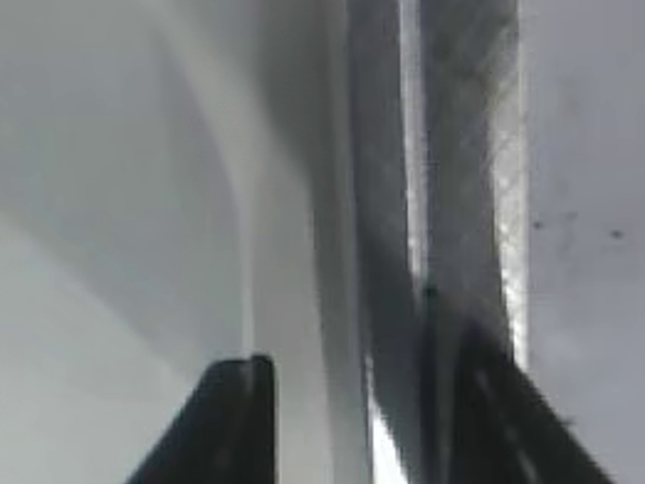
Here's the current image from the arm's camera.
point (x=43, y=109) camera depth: 13.4 cm
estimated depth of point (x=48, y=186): 13.8 cm
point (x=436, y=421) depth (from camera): 13.4 cm
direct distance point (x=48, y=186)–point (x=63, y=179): 0.2 cm
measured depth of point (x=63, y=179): 13.8 cm
